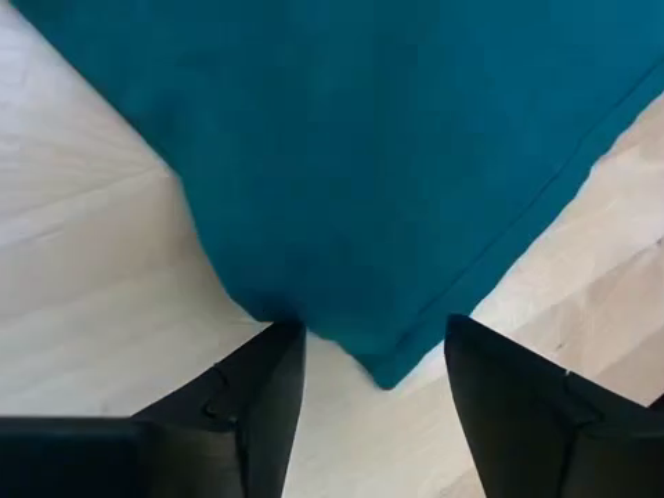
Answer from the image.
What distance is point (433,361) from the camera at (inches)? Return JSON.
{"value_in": 6.0}
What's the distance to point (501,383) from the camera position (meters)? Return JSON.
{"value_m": 0.076}
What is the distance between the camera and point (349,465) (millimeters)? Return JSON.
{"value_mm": 145}
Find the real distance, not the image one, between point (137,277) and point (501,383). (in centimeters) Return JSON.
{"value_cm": 8.0}
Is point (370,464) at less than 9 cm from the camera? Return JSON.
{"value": false}
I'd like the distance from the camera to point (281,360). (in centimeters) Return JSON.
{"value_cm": 7.7}
